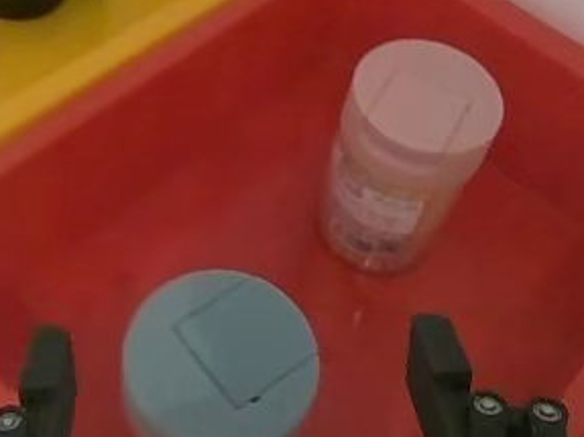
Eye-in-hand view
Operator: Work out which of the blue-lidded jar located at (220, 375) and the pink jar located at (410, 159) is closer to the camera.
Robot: The blue-lidded jar
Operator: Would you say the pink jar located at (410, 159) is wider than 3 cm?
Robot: Yep
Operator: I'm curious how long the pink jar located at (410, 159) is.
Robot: 8.7 cm
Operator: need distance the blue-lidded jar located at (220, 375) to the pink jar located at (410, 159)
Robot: 9.7 cm
